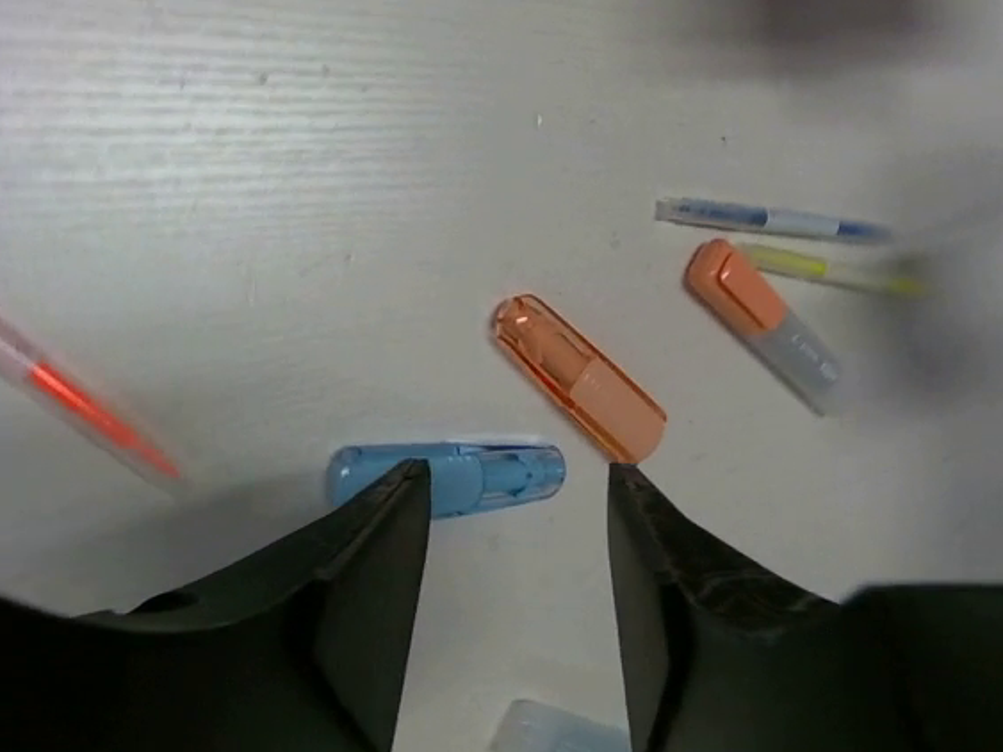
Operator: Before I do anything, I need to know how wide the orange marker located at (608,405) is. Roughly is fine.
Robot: around 24 mm
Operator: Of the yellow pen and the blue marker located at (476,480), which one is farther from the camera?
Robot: the yellow pen
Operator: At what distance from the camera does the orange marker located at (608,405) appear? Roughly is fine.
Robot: around 262 mm
